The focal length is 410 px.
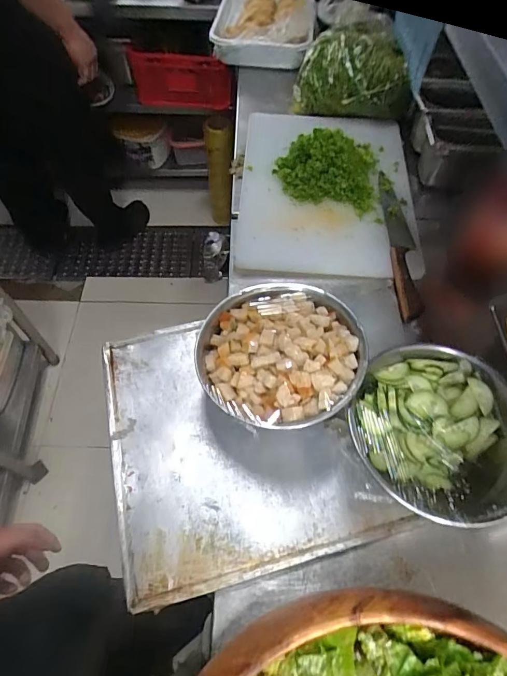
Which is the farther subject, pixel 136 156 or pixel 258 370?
pixel 136 156

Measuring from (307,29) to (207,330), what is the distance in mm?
943

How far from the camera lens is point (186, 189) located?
2.030 metres

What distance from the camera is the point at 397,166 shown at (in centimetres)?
77.3

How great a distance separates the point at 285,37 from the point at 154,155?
1.040m

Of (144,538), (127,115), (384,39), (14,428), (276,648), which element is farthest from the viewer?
(127,115)

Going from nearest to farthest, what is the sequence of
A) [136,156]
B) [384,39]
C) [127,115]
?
[384,39], [127,115], [136,156]

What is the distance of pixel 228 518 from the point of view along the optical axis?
1.546ft

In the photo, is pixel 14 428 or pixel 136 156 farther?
pixel 136 156

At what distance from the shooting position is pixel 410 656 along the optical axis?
0.341 meters

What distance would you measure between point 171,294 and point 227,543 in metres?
1.369

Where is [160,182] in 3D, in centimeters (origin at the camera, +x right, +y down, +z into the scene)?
(-45.3, -76.2, 201.7)

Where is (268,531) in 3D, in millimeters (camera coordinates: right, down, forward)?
(16, 215, 459)

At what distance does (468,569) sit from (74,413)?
50.85 inches

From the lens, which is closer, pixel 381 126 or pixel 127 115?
pixel 381 126

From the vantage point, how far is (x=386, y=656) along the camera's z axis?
1.129 ft

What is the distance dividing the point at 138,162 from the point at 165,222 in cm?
30.9

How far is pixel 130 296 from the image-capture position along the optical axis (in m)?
1.699

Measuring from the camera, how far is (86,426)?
1431mm

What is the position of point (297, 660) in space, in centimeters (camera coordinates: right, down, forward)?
(3.7, 27.1, 34.7)

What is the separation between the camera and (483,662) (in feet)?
1.121

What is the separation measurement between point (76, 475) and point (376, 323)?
117.7cm

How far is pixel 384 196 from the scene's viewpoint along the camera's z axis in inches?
28.37
